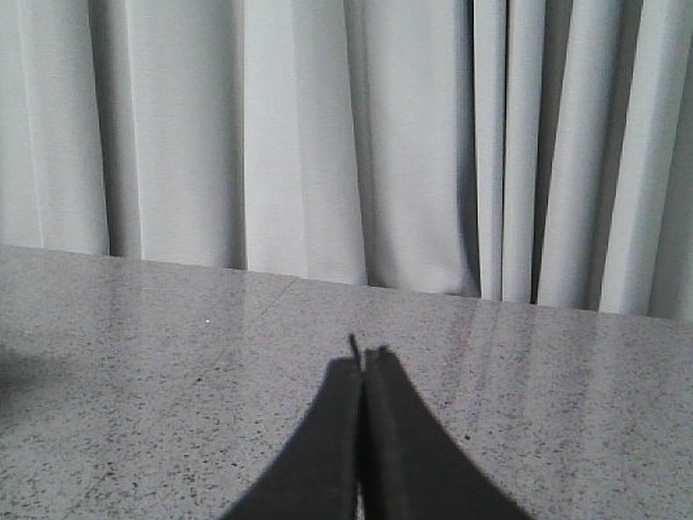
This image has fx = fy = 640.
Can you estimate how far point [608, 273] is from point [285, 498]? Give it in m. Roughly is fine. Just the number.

0.59

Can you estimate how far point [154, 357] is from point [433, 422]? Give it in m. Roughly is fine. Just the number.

0.41

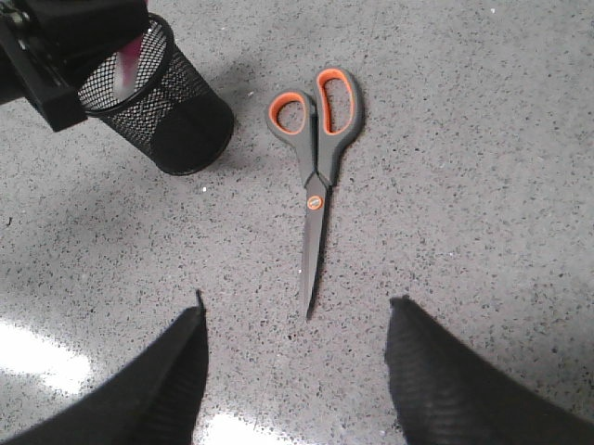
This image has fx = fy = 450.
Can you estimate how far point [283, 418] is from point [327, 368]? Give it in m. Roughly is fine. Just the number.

0.04

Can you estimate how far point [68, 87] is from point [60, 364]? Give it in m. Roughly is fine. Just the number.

0.24

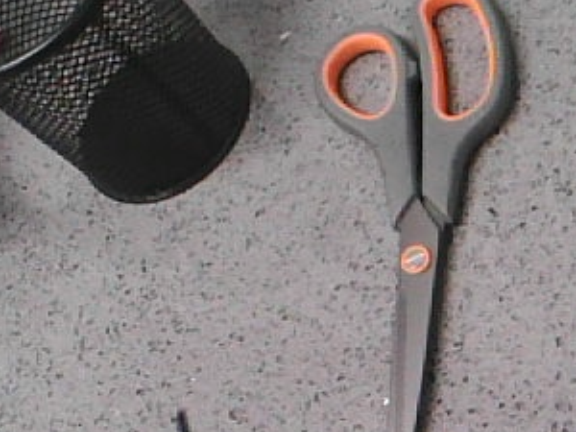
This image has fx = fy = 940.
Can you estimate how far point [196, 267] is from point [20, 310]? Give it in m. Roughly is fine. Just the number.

0.08

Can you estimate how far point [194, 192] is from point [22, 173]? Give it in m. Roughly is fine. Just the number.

0.10

